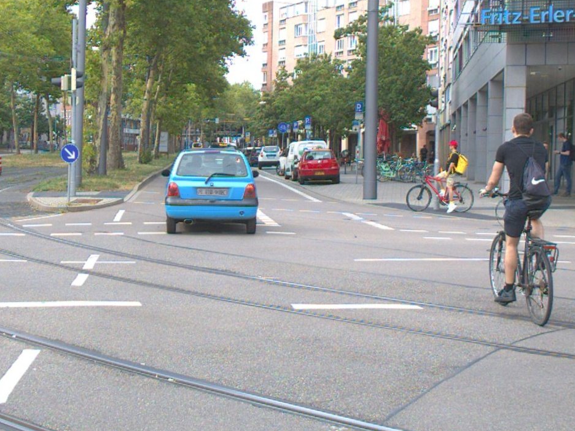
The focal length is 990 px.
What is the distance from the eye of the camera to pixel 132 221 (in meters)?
19.2

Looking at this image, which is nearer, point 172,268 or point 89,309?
point 89,309

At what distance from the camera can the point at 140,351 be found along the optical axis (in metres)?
7.60

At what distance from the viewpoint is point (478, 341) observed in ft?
28.2

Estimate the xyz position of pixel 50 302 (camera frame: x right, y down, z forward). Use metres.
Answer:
(-2.33, 0.83, 9.67)

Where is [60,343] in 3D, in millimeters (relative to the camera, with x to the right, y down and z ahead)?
(-1814, 981, 7886)

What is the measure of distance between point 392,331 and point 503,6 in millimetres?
21724

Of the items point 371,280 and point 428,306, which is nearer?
point 428,306

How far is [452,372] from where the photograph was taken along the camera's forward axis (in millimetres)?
7244

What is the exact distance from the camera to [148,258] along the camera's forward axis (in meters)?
14.0

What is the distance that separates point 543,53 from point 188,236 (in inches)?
647

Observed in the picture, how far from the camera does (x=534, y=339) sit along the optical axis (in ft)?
28.8

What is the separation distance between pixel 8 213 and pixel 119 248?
7564 millimetres

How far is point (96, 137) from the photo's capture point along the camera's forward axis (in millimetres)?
33453

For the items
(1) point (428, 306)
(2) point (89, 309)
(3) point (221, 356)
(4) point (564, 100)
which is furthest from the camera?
(4) point (564, 100)

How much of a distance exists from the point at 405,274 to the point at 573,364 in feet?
15.9

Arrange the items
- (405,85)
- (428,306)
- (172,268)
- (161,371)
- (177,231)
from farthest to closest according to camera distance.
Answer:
(405,85) > (177,231) > (172,268) > (428,306) > (161,371)

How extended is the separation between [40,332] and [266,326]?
1.97 m

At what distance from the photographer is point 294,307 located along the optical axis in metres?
10.1

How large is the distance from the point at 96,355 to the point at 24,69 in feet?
238

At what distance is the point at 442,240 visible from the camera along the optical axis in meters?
17.4

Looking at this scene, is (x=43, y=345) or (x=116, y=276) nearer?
(x=43, y=345)

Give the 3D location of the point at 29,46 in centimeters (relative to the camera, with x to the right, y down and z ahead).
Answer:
(-1992, -1245, 7482)
